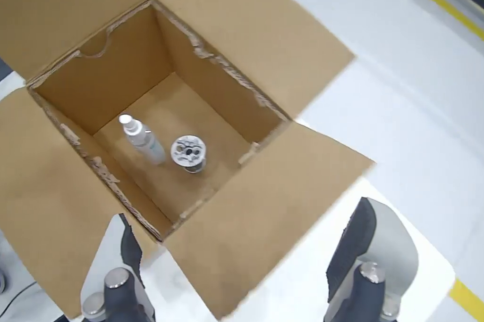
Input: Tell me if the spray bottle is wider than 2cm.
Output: Yes
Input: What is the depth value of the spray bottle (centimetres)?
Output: 34.8cm
